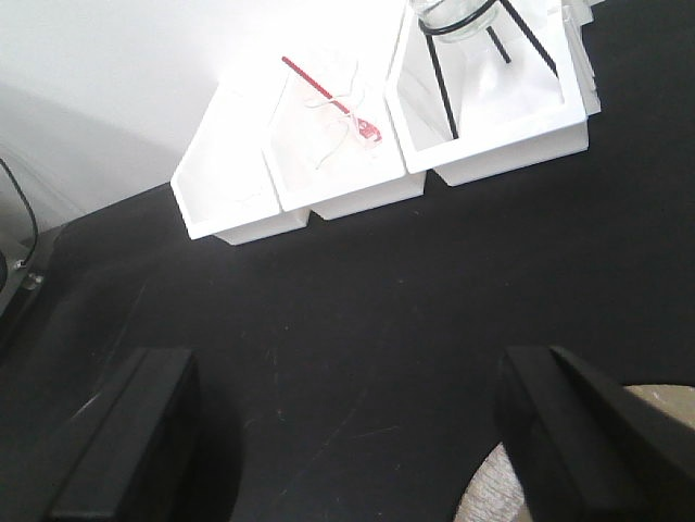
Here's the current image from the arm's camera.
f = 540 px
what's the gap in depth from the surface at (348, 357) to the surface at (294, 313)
7.7 centimeters
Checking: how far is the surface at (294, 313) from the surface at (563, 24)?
35.7 centimeters
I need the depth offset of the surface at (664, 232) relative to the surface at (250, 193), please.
-34.8 centimeters
